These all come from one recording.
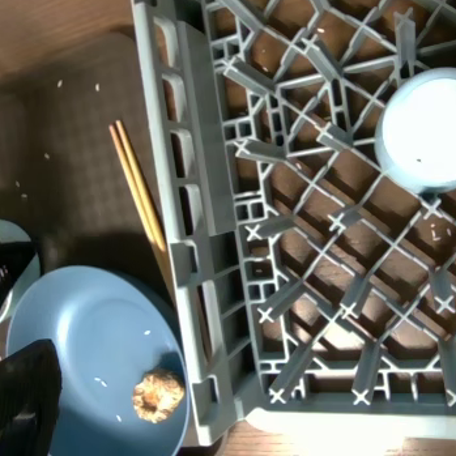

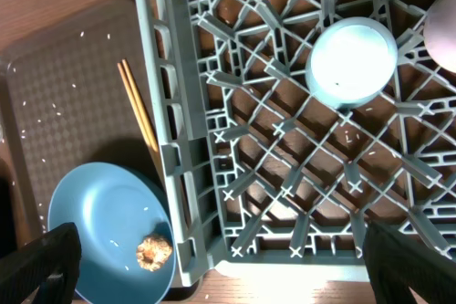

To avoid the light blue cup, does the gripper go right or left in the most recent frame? Left.
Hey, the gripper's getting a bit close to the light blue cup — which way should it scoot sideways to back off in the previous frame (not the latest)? Left.
